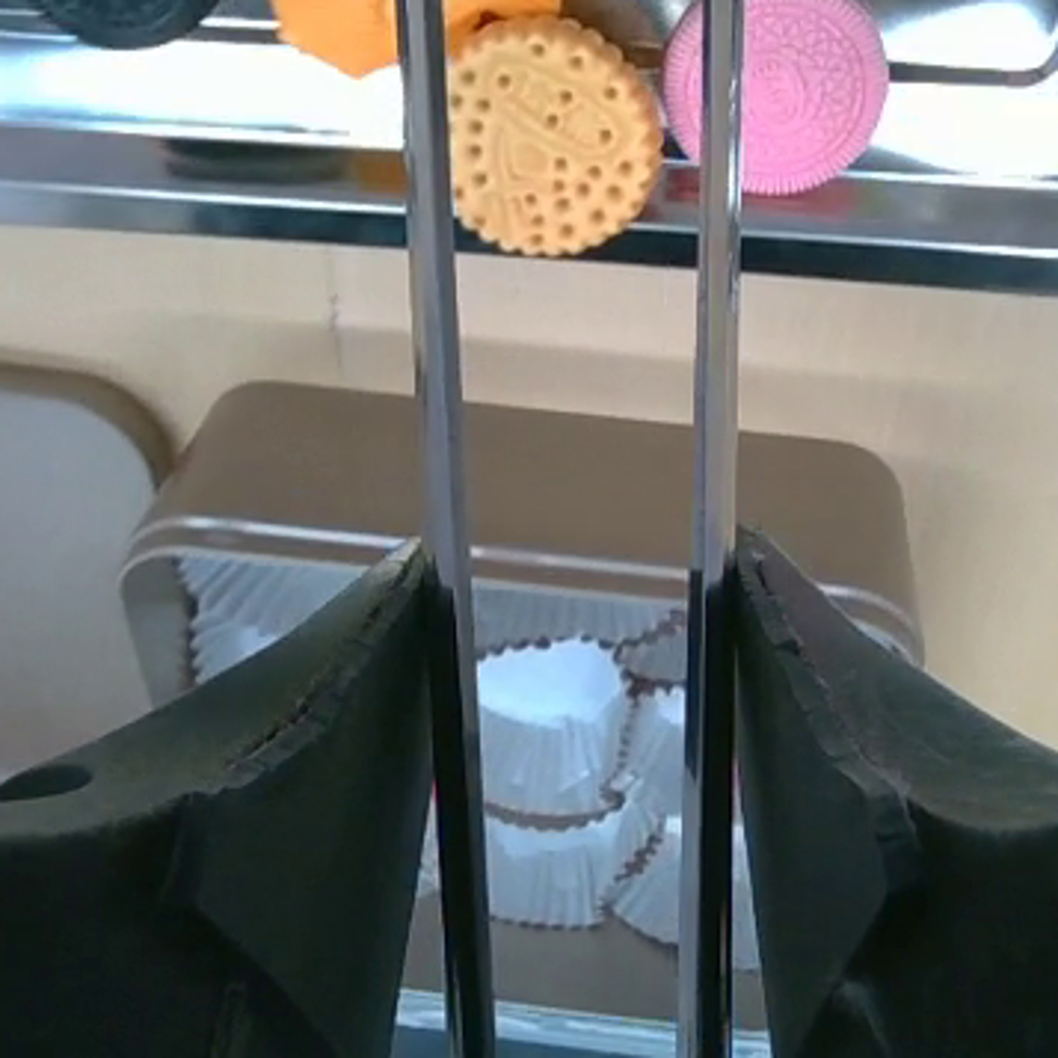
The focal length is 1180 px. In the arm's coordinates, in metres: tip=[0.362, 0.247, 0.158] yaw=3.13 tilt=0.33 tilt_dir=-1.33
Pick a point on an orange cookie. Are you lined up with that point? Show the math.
Orange cookie: pixel (555, 134)
Where the gripper would land: (650, 206)
Error right in the picture ~ -0.017 m
Error up in the picture ~ 0.020 m
Picture right, in the arm's axes = (cos(yaw), sin(yaw)) = (cos(3.13), sin(3.13)) = (-1.000, 0.012)
Picture up, in the arm's axes = (-sin(yaw), cos(yaw)) = (-0.012, -1.000)
Move = error right * picture right + error up * picture up = -0.017 * (-1.000, 0.012) + 0.020 * (-0.012, -1.000) = (0.017, -0.020) m
New position = tip + move = (0.362, 0.247) + (0.017, -0.020) = (0.379, 0.227) m
Length of the move = sqrt(0.017**2 + (-0.020)**2) = 0.026 m
Lined up (within 0.02 m)? 0.026 >= 0.02, so no
